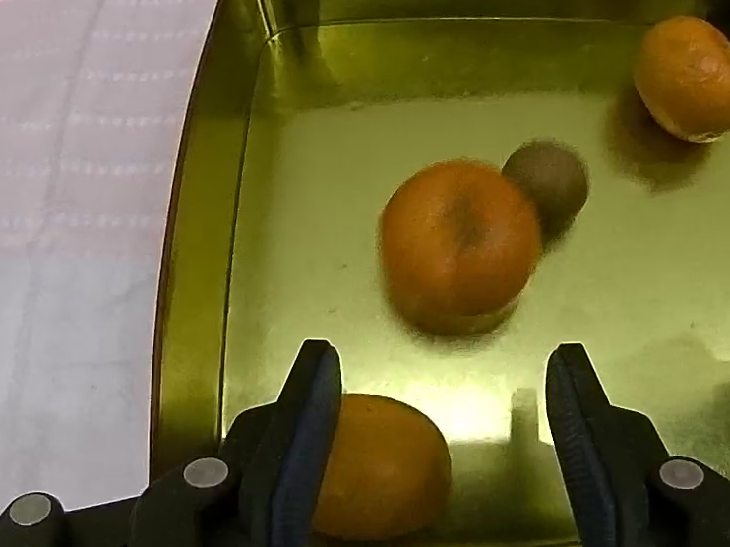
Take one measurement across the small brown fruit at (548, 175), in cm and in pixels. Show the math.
Actual size ≈ 2.5 cm
Edges: (528, 142), (574, 219)
Apparent size = √((574 - 528)² + (219 - 142)²) = 90 px
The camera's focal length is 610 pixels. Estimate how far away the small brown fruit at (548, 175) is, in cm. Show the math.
Depth = focal length × actual size / apparent size = 610 × 2.5 / 90 = 16.9 cm
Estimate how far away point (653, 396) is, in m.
0.158
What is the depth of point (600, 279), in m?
0.173
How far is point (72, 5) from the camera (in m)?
0.223
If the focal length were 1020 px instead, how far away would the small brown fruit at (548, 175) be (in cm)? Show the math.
Depth = focal length × actual size / apparent size = 1020 × 2.5 / 90 = 28.3 cm
